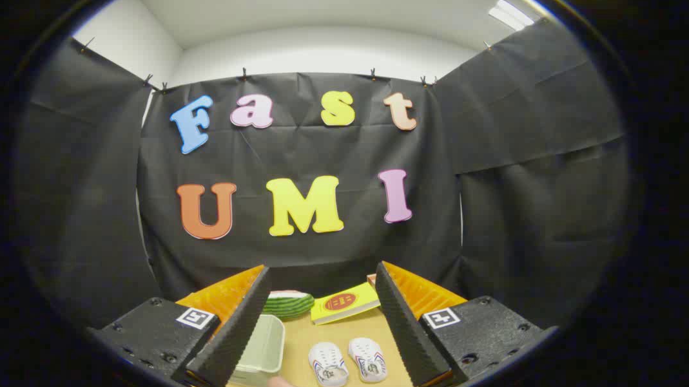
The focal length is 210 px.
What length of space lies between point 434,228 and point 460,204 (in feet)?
0.797

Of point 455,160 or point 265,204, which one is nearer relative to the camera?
point 265,204

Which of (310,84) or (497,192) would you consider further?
(310,84)

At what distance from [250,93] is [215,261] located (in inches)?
42.98

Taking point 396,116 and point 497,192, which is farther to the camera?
point 396,116

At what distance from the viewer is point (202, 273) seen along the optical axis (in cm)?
79.4

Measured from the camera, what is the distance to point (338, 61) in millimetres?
1216

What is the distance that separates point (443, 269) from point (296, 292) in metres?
0.876

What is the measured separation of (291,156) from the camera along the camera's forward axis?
1.006 meters

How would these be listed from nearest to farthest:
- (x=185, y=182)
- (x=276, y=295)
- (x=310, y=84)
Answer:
(x=276, y=295), (x=185, y=182), (x=310, y=84)

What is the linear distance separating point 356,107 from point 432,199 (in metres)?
0.774

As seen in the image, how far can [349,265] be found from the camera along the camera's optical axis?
1.002 meters

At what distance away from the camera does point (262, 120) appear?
0.980m

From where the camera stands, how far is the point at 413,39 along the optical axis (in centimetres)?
138.3

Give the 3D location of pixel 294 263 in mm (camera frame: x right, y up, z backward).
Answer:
(-232, -390, -933)

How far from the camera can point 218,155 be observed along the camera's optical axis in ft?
2.963

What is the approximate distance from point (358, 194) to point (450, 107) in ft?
3.051

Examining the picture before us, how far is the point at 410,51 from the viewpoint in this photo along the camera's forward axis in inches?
54.08

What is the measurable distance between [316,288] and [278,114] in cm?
107.9

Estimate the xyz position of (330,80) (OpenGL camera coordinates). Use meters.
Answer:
(-0.073, 0.824, -1.132)

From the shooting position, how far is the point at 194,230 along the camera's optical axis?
82.1 centimetres

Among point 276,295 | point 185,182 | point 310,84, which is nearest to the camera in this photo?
point 276,295

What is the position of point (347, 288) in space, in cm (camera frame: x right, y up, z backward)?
(2.8, -57.0, -98.4)
